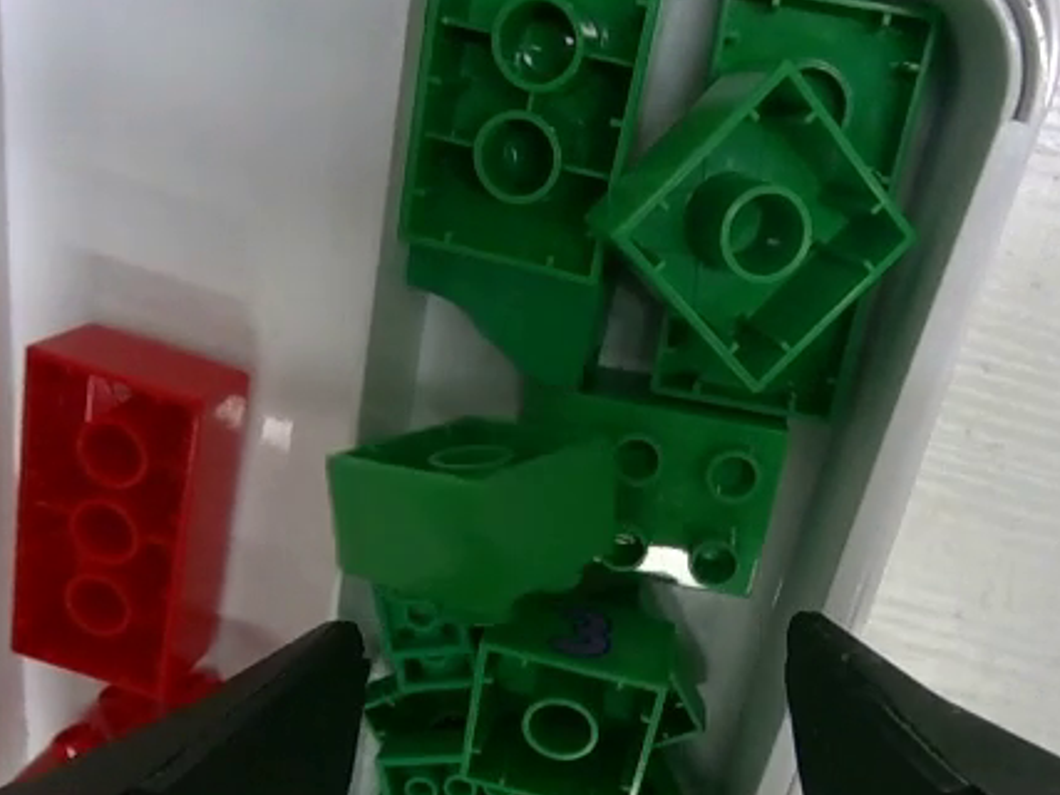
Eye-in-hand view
For a two-finger grasp, how wide is the green brick at column 472, row 515? I need it in centimetres. Leave out the unit.
Answer:
4.4
